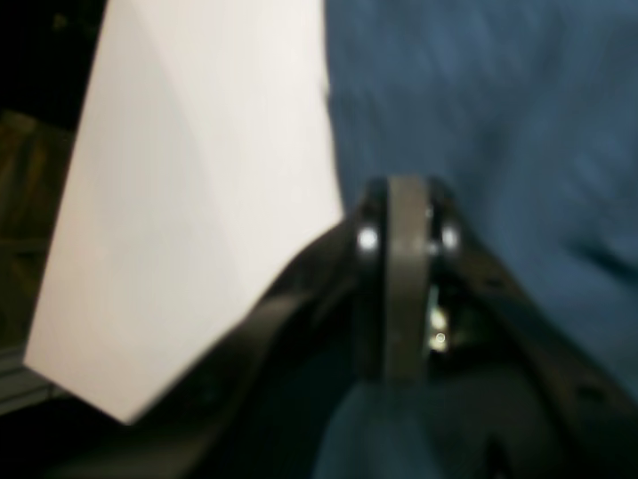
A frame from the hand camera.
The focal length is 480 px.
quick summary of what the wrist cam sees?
A blurry close-up of a dark gripper over wrinkled blue fabric, with a plain white flat surface to the left and a dark background behind it.

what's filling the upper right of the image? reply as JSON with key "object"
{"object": "wrinkled dark blue fabric"}

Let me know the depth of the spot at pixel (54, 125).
841 mm

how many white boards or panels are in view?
just one

